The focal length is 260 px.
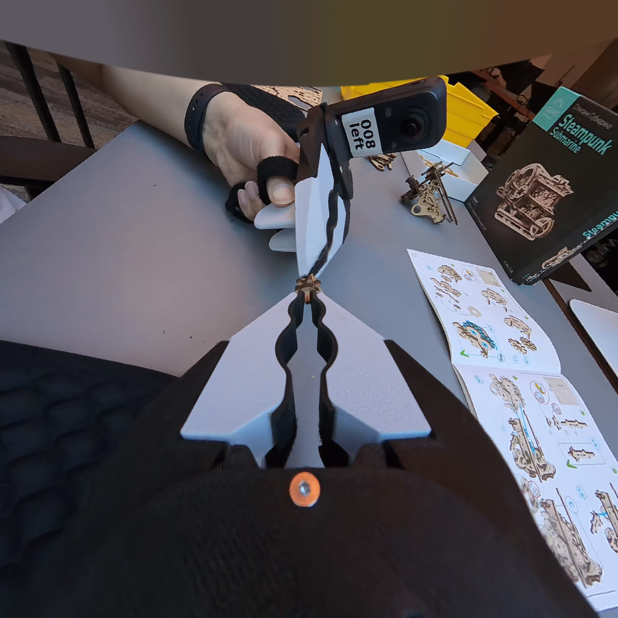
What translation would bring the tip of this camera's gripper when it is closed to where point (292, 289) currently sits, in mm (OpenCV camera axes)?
(-13, -4, 76)

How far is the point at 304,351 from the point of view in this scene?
0.197 m

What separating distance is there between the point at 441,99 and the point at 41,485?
31.4 cm

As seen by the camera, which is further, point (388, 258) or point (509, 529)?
point (388, 258)

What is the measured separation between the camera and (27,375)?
0.400ft

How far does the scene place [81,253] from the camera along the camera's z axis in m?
0.187

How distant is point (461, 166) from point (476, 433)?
70.1 cm

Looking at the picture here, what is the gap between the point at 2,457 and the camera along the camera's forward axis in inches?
4.14

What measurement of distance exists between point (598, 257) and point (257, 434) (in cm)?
212.0

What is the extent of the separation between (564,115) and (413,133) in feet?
0.915

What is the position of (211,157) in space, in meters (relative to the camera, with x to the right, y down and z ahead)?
(-0.099, -0.155, 0.265)

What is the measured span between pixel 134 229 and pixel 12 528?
191 millimetres

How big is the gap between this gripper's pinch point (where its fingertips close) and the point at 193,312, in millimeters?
90

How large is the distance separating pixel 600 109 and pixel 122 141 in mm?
523

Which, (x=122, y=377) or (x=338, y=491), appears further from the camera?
(x=122, y=377)

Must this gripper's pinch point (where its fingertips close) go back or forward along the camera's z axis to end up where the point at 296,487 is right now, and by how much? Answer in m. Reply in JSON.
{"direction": "back", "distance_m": 0.102}

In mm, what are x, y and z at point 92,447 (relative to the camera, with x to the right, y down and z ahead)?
(-96, 62, 115)

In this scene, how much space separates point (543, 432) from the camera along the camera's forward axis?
218mm

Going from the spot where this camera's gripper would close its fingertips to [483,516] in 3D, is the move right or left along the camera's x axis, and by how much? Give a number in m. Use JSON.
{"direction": "right", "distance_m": 0.035}

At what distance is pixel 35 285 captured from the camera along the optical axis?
16.5cm

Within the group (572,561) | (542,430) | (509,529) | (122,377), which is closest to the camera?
(509,529)

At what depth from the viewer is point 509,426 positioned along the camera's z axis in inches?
8.29

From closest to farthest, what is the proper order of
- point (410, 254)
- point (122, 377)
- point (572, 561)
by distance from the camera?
point (122, 377) < point (572, 561) < point (410, 254)

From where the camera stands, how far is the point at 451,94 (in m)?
0.486

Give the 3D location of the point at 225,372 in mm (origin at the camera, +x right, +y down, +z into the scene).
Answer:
(-26, 20, 81)

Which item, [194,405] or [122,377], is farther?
[122,377]

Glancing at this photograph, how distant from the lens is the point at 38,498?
0.102 metres
